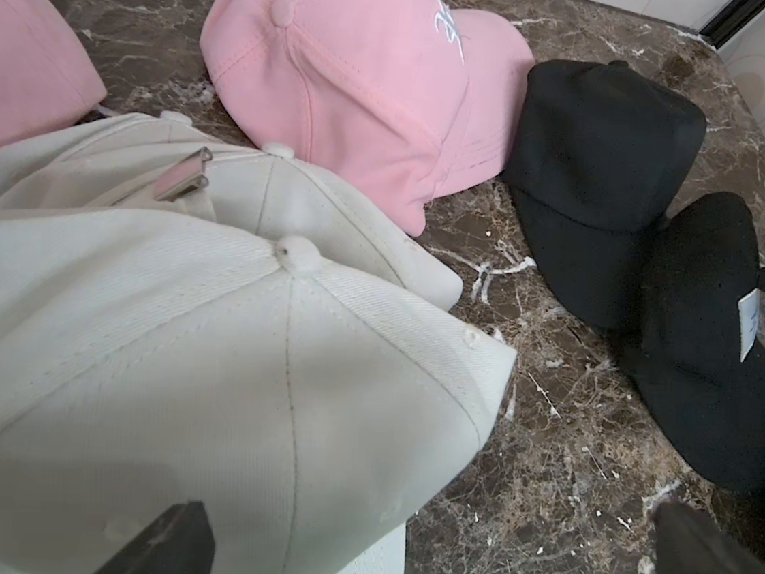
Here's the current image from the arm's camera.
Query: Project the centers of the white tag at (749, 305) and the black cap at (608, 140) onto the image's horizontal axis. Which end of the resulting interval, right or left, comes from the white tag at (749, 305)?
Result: right
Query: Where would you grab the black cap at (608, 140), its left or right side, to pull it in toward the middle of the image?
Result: left
